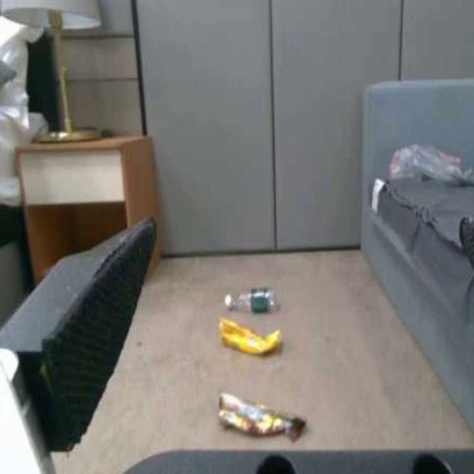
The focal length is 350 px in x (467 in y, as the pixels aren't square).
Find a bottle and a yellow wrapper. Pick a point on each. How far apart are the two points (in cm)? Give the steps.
Bottle: at (260, 300), depth: about 119.7 cm
Yellow wrapper: at (238, 337), depth: about 102.4 cm
Offset across the image: about 7.5 cm
Depth offset = 119.7 - 102.4 = 17.3 cm
Straight-line distance = sqrt(offset across the image^2 + depth offset^2) = sqrt(7.5^2 + 17.3^2) = 18.9 cm
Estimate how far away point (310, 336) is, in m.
1.07
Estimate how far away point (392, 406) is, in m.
0.81
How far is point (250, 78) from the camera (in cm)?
147.4
